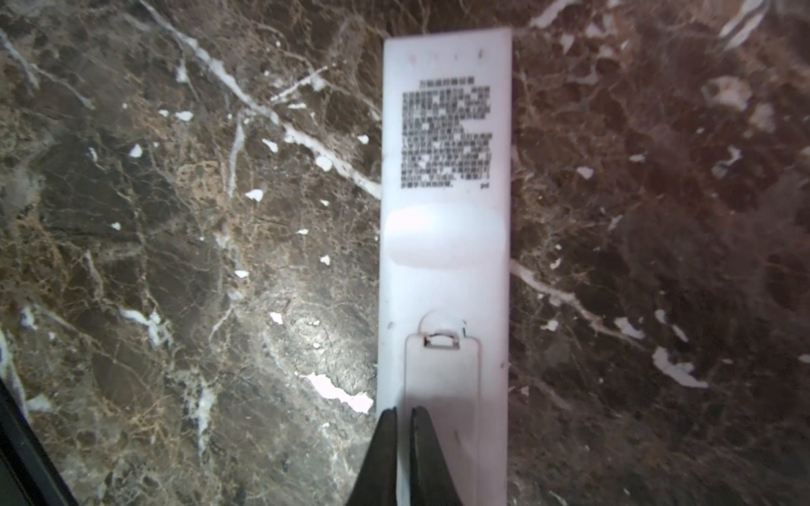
**Find the distance between the battery cover near (447, 376) and the camera.
A: 33 cm
B: 10 cm
C: 18 cm
D: 5 cm**
B

**Would the hand remain short of the remote control near (445, 245) following a 5 cm forward move along its axis?
A: Yes
B: No**
B

**Is the gripper's aim off the remote control near (445, 245) by no more than 2.7 cm?
A: No
B: Yes**
A

**Say whether the arm needs to shift left or right to align with the battery cover near (447, 376).
A: right
B: left**
A

